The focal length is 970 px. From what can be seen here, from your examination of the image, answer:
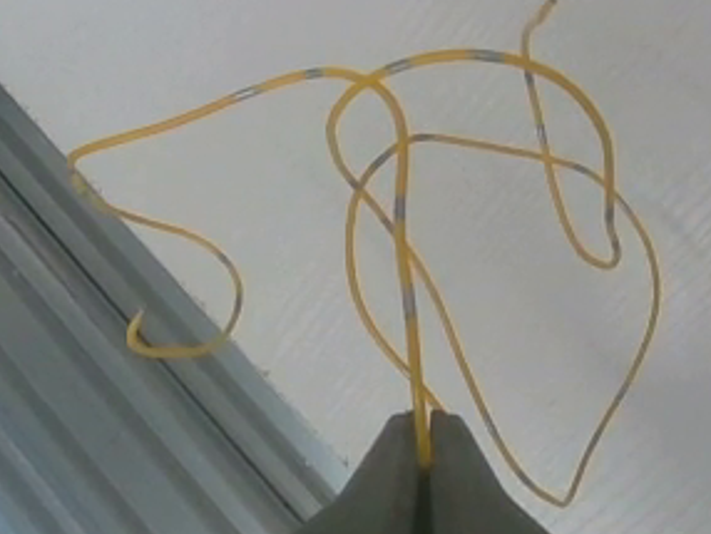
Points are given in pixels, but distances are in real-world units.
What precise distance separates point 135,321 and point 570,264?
0.561 ft

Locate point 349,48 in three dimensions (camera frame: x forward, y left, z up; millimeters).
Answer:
(346, 2, 76)

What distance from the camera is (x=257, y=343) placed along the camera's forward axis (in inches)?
14.11

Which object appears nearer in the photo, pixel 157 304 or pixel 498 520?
pixel 498 520

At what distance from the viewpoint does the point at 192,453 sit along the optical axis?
369mm

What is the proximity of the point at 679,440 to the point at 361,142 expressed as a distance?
14.7cm

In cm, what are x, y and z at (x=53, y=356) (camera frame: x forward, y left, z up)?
(39.8, 12.1, -3.7)

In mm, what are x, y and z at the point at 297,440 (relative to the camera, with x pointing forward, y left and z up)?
(351, 21, -63)

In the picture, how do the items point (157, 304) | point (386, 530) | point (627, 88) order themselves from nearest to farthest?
point (386, 530) → point (627, 88) → point (157, 304)

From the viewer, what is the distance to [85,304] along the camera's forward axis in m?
0.392

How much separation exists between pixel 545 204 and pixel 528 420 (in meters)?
0.071

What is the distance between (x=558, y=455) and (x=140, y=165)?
0.193 metres

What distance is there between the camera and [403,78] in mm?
337

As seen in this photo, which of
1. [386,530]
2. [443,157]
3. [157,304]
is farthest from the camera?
[157,304]

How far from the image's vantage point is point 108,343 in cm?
38.7

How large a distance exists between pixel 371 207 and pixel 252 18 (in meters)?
0.085

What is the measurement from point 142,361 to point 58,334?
4.2 centimetres

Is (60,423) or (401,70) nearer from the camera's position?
(401,70)

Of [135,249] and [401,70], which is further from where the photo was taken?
[135,249]

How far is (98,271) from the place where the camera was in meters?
0.389

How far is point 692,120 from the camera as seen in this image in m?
0.296

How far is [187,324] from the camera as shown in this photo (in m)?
0.371

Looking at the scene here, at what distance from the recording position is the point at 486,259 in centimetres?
32.3
